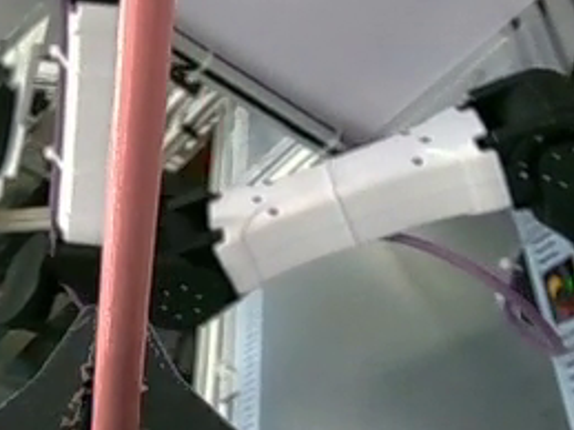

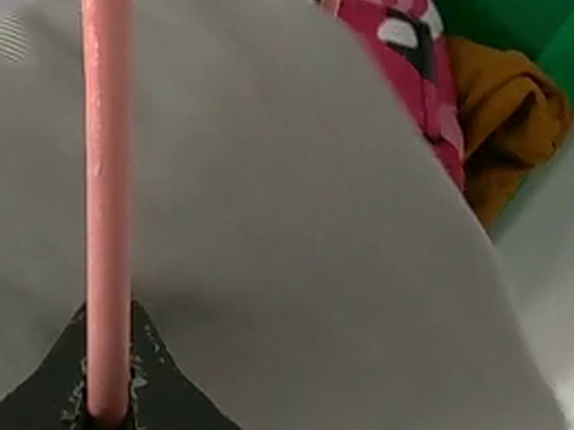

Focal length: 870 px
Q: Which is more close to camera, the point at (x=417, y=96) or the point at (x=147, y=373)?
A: the point at (x=147, y=373)
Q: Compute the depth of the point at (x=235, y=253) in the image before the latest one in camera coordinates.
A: 60.6cm
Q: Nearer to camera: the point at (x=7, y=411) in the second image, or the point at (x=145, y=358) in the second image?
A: the point at (x=7, y=411) in the second image
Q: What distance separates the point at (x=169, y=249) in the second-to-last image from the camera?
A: 59.6cm
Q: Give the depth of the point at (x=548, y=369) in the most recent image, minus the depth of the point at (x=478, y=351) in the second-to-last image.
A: -22.6cm
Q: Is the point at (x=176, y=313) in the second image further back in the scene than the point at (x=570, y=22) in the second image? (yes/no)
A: no
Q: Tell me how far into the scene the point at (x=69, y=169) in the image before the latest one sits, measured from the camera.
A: 54.5cm
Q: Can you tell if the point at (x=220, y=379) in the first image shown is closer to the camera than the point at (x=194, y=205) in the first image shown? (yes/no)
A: no
